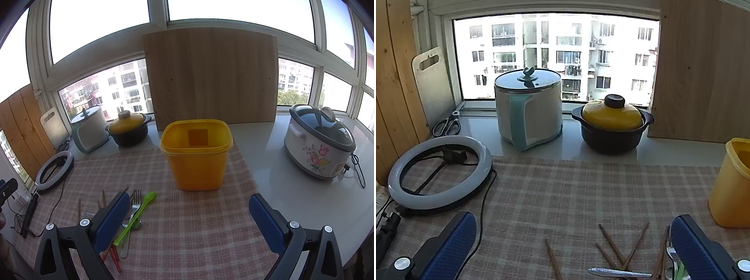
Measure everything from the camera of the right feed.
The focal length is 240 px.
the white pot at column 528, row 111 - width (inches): 6.4
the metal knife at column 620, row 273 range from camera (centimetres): 28.9
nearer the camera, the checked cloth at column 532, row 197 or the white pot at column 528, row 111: checked cloth
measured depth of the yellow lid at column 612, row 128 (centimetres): 51.4
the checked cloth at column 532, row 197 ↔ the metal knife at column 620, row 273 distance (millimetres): 219
